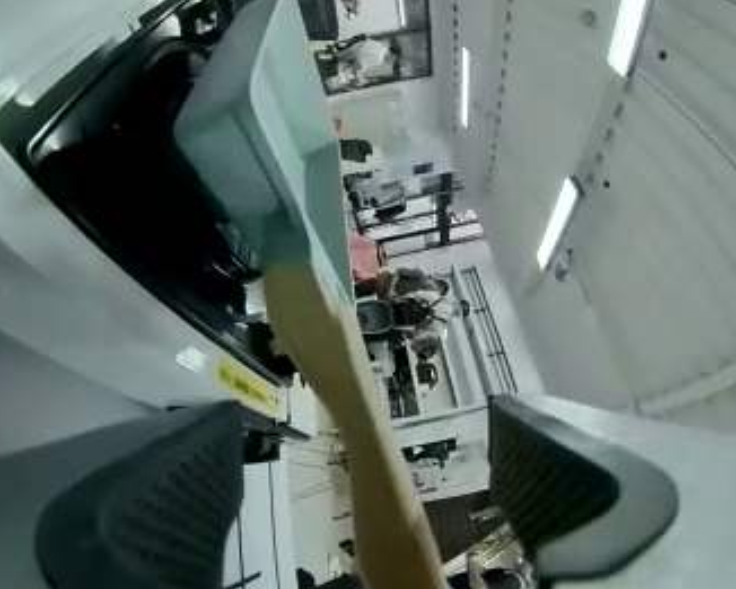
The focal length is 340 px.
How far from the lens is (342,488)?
123.95 inches

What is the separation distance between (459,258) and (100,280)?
15.540 ft

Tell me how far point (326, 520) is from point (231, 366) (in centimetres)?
306.6

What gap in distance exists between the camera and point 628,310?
249.2 centimetres

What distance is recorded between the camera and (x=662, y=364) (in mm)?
2184

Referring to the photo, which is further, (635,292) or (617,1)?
(635,292)

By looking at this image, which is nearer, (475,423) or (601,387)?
(601,387)

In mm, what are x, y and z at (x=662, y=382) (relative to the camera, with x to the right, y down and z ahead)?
(2315, 784, 2208)

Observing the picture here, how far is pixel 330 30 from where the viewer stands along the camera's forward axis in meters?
1.129

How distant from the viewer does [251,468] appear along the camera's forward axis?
335mm

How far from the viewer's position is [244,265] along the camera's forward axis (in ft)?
0.667

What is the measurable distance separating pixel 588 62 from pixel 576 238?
166.7 centimetres

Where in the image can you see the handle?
(330, 366)

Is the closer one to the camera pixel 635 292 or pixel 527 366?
pixel 635 292

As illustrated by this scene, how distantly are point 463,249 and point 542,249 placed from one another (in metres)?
1.575

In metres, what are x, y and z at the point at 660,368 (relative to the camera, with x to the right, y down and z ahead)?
(2.294, 0.672, 2.218)

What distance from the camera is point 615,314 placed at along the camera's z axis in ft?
8.862

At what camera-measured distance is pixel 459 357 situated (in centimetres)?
405.0
